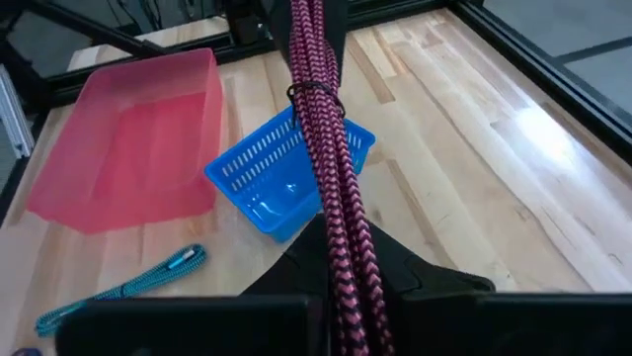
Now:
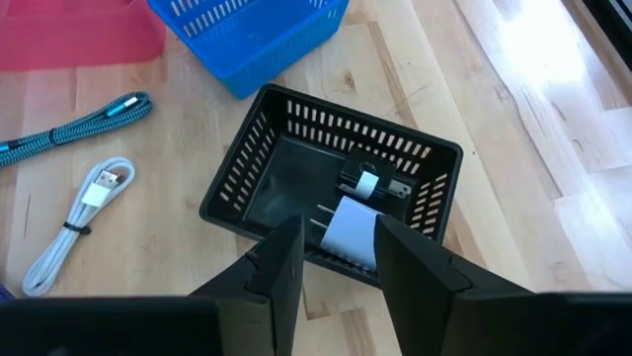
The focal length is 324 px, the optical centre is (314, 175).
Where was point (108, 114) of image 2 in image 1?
[169, 266]
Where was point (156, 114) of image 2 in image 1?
[210, 262]
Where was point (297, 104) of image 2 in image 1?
hidden
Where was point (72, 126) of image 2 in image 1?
[139, 279]
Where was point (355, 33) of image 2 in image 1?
[376, 171]
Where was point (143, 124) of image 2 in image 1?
[199, 272]
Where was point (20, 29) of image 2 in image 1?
[108, 204]
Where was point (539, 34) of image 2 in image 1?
[544, 153]
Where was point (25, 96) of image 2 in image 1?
[102, 254]
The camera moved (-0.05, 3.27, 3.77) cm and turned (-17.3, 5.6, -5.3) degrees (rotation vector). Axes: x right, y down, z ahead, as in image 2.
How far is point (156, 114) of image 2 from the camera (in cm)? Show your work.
Match in image 1: (210, 262)
Lens distortion: small
Corrected for the turn = (210, 262) rotated by (17.3, -5.6, 5.3) degrees = (174, 152)
Disparity in y = 152 - 114 = 38 px
Pixels from centre = 152 - 175 = -23 px
Depth = (focal length · move down - pixels from centre · move ahead) / disparity = (324 · 3.27 - (-23) · 3.77) / 38 = (1059.48 - (-86.71)) / 38 = 1146.19 / 38 = 30.2 cm
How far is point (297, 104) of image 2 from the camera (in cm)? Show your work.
Match in image 1: hidden, so can't triangulate
Depth ≈ 24.7 cm
